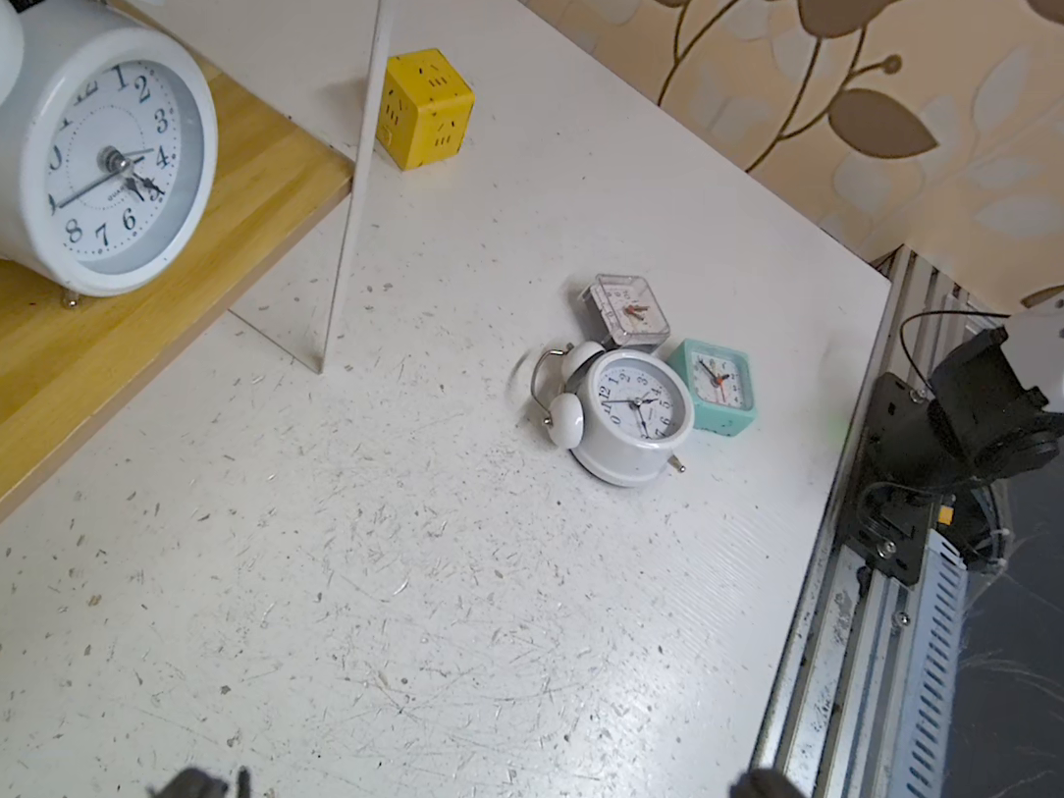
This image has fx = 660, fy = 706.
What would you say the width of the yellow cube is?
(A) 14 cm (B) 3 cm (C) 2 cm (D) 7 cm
(D) 7 cm
